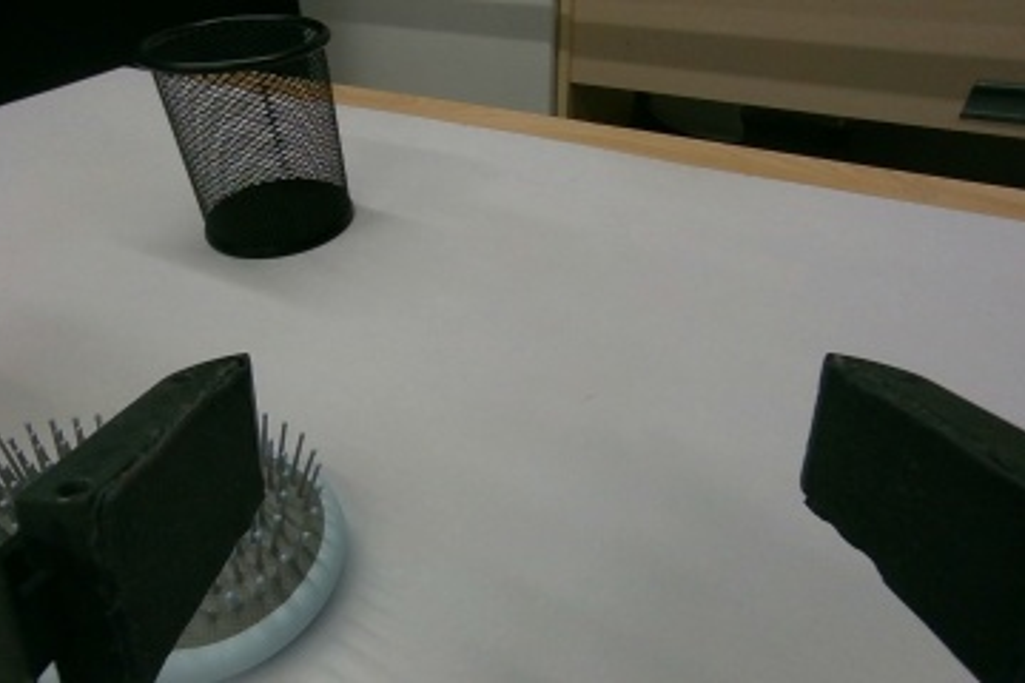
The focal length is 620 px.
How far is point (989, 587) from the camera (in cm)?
6.6
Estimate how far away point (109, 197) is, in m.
0.382
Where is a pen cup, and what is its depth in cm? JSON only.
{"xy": [237, 66], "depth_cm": 25.6}
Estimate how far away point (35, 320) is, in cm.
28.1
